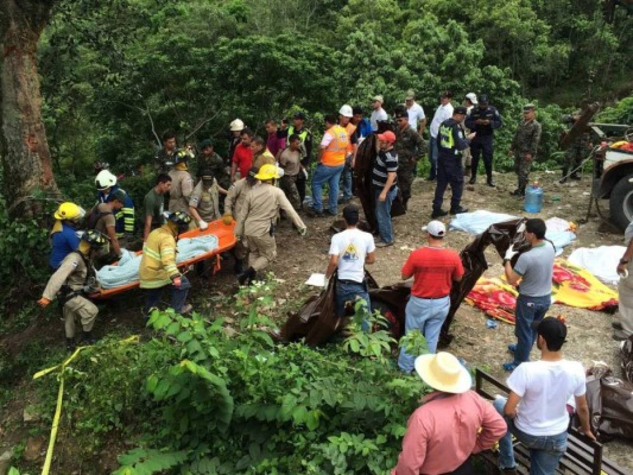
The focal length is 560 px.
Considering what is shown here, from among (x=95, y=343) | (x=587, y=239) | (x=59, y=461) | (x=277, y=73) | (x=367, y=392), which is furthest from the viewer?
(x=277, y=73)

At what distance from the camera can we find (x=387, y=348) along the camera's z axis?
395 cm

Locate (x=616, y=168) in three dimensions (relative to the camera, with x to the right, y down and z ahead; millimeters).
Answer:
(4425, -1015, 8219)

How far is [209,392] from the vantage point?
12.9 feet

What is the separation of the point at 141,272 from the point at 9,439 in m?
1.87

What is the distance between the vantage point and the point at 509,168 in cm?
1380

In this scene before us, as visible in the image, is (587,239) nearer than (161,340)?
No

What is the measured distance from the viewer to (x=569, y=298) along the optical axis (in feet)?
21.4

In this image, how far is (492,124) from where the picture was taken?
9.58 metres

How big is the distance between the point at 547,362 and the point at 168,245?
142 inches

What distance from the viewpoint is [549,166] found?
550 inches

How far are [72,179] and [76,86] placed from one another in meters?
2.21

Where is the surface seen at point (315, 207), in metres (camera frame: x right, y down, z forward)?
(-0.02, -0.49, 9.01)

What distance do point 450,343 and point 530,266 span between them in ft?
4.70

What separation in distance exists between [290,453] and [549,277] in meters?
2.55

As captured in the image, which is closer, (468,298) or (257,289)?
(257,289)

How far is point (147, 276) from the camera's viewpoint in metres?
5.62

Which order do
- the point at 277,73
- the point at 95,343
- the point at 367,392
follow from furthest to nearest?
the point at 277,73 > the point at 95,343 > the point at 367,392

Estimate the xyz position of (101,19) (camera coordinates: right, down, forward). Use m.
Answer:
(-3.68, -3.73, 9.52)

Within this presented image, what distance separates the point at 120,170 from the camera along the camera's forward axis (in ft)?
38.1

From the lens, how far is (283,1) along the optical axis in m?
24.0

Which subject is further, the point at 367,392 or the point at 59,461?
the point at 59,461

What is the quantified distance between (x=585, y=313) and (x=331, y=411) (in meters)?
3.78
